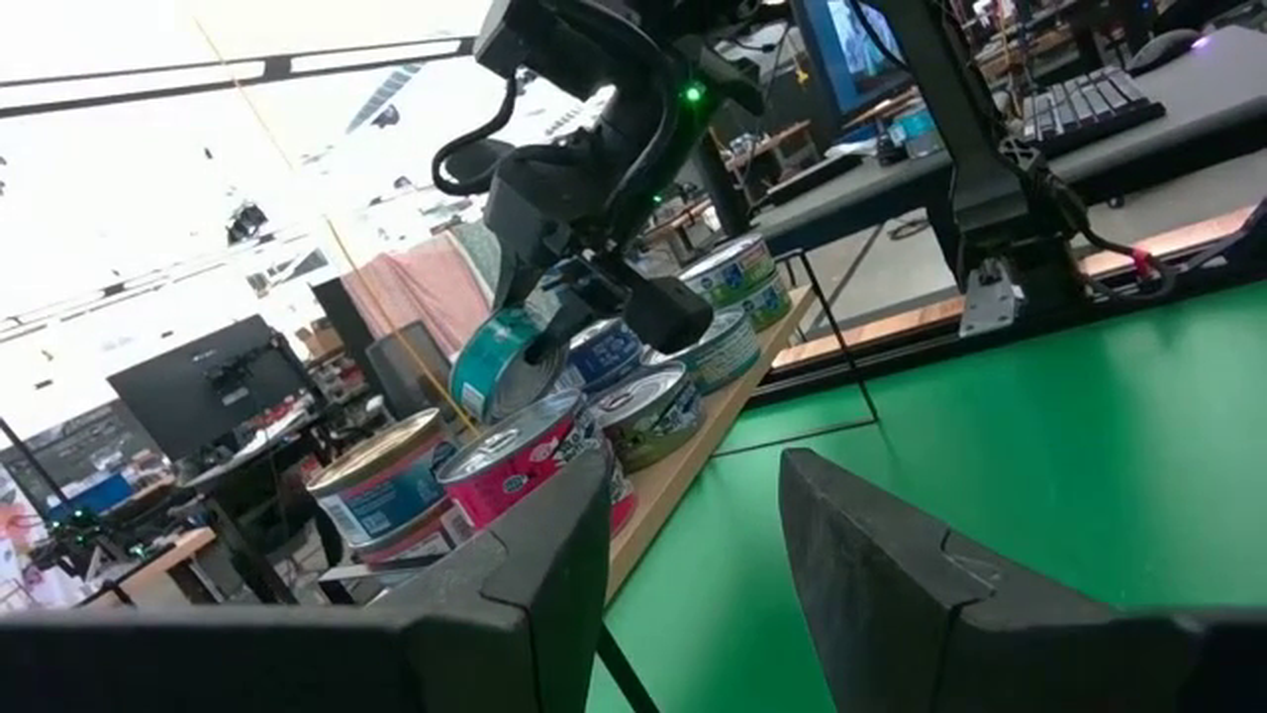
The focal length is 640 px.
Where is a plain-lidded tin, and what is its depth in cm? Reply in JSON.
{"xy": [377, 488], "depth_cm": 34.8}
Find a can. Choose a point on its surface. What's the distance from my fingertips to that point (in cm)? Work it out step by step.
Where the fingertips would meet: pixel (698, 474), depth ~ 11.0 cm
Can: pixel (499, 383), depth ~ 40.0 cm
Ahead = object depth - fingertip depth = 40.0 - 11.0 = 29.0 cm
Right of the fingertips ~ -9.7 cm
Down from the fingertips ~ -0.6 cm
Distance = sqrt(ahead**2 + right**2 + down**2) = sqrt(29.0**2 + (-9.7)**2 + (-0.6)**2) = 30.6 cm
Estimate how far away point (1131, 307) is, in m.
0.553
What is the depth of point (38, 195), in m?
3.906
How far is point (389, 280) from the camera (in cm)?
503.3
